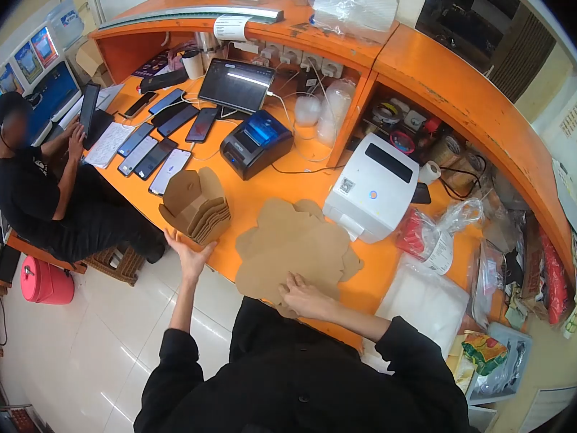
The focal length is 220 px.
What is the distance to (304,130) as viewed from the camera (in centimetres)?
69.9

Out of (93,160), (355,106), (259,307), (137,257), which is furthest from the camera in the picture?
(137,257)

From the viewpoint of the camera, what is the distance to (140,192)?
0.567m

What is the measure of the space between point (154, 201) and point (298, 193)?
16.82 inches

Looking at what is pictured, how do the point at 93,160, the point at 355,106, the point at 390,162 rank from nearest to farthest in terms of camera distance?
the point at 355,106, the point at 390,162, the point at 93,160

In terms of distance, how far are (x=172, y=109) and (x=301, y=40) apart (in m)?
0.643

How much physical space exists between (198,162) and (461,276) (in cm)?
94.8

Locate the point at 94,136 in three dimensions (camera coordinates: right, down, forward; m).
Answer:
(-0.832, -0.352, 0.636)

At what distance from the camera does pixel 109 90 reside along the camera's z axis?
75.6 centimetres

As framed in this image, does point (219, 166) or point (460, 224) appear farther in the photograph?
point (219, 166)

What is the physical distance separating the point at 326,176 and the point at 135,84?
1082 millimetres

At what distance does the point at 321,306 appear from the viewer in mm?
375

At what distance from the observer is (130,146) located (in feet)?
2.093

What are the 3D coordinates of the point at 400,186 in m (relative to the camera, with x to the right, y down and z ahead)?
(0.261, -0.070, 0.465)

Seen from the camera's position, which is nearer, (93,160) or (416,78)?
(416,78)

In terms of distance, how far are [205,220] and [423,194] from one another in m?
0.693

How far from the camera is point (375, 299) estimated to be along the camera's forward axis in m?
0.506

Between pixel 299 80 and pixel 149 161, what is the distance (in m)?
0.591

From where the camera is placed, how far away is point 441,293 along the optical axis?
47.9 centimetres

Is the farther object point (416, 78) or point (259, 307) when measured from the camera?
point (259, 307)

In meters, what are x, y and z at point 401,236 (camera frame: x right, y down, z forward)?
(0.318, 0.056, 0.566)

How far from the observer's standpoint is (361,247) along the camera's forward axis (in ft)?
1.885

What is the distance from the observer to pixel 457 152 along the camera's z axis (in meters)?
0.622
